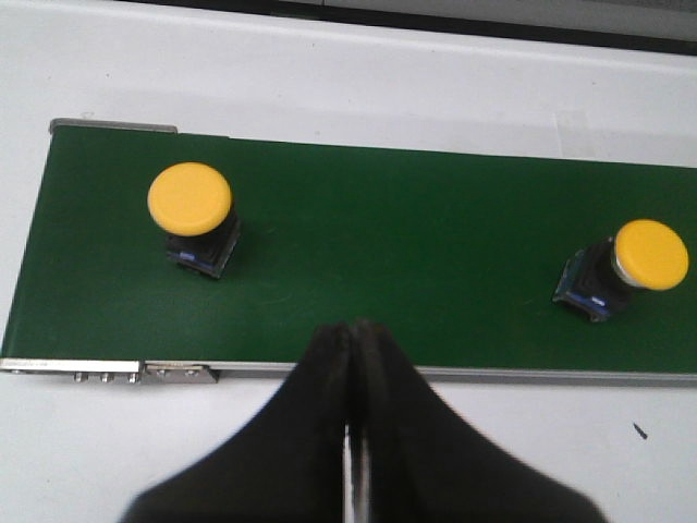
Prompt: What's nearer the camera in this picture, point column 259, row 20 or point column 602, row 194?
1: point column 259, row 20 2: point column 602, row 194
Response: 2: point column 602, row 194

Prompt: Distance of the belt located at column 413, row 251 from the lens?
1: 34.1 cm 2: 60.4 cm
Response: 1: 34.1 cm

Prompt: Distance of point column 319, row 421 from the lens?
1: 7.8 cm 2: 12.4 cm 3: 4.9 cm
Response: 1: 7.8 cm

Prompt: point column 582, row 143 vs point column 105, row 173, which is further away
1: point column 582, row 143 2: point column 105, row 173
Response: 1: point column 582, row 143

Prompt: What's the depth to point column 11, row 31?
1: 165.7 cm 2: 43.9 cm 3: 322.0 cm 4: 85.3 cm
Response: 2: 43.9 cm

